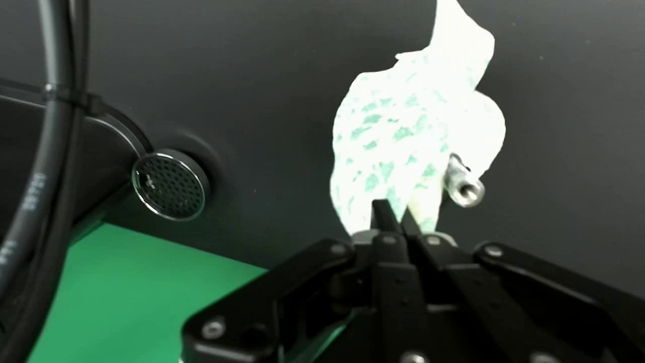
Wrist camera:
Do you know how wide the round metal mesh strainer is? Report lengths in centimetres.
8.9cm
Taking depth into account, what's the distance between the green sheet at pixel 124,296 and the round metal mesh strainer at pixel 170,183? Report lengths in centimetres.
33.9cm
